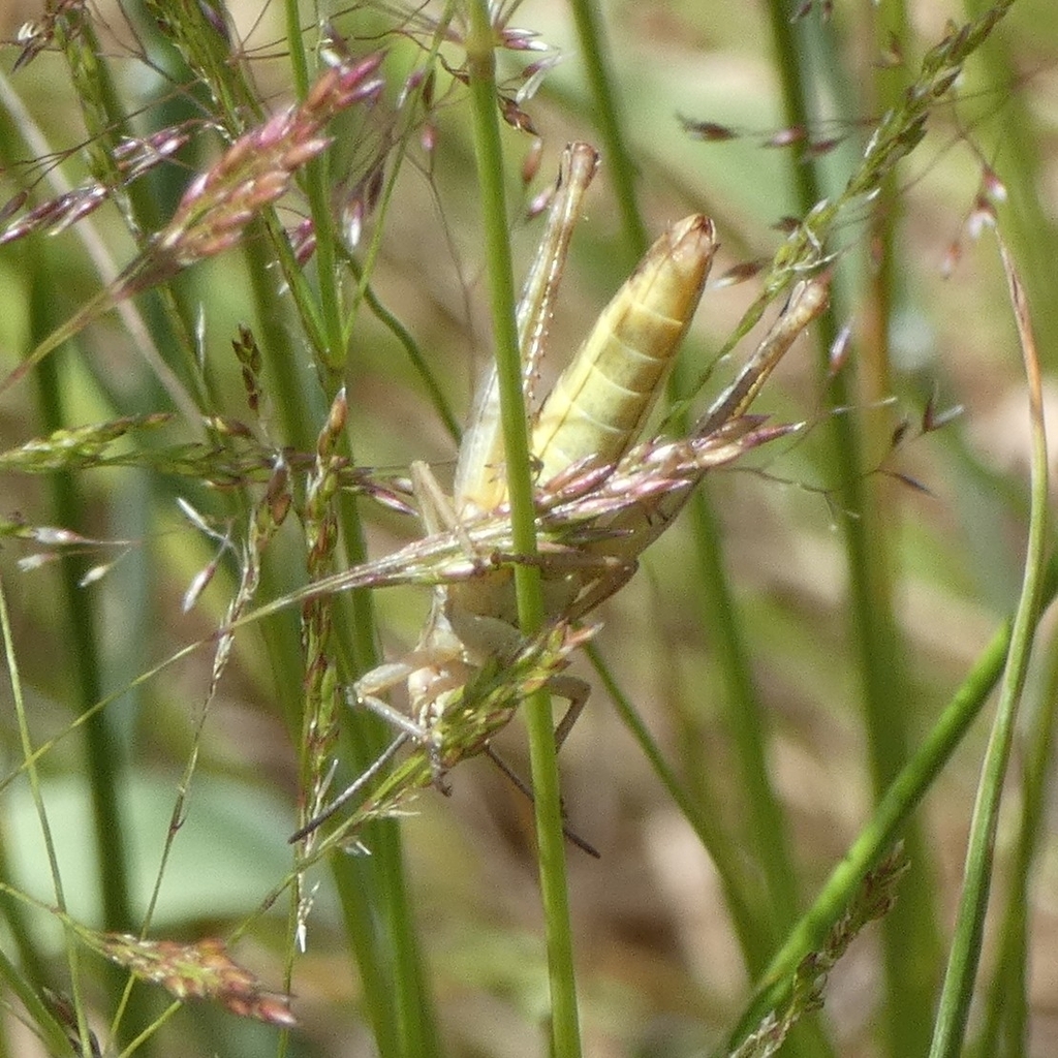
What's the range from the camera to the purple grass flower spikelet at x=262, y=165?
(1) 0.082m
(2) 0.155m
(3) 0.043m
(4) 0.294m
1
